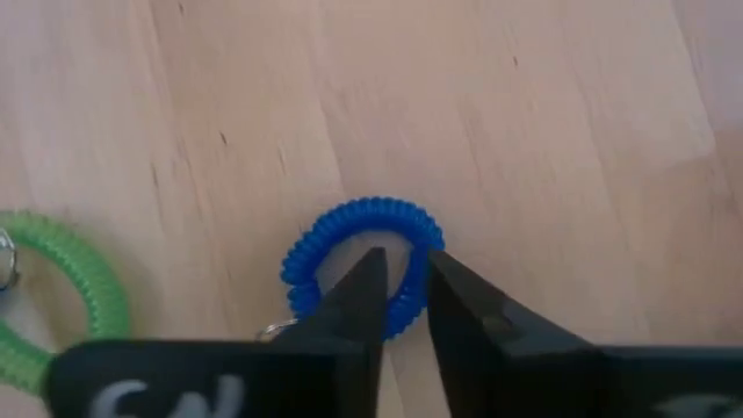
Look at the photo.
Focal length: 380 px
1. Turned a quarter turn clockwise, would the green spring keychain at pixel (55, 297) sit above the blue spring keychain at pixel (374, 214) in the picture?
yes
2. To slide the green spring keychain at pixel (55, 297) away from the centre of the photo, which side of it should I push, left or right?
right
